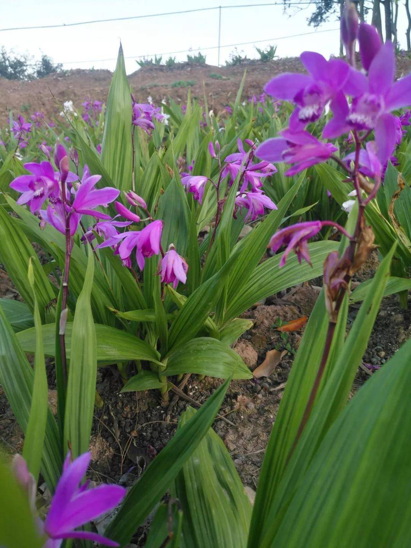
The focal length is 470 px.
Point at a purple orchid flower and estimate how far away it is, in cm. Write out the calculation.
Location: (310, 85)
Edges: (278, 98), (348, 67)
Apparent size = sqrt((348 - 278)^2 + (98 - 67)^2) = 77 px
Real size: about 3.7 cm
Depth = focal length * real size / apparent size = 470 * 3.7 / 77 = 22.6 cm
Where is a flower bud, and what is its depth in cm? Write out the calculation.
Location: (368, 43)
Edges: (367, 70), (368, 24)
Apparent size = sqrt((368 - 367)^2 + (70 - 24)^2) = 46 px
Real size: about 2.2 cm
Depth = focal length * real size / apparent size = 470 * 2.2 / 46 = 22.5 cm
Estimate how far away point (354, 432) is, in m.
0.215
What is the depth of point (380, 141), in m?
0.232
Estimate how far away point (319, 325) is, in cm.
30.3
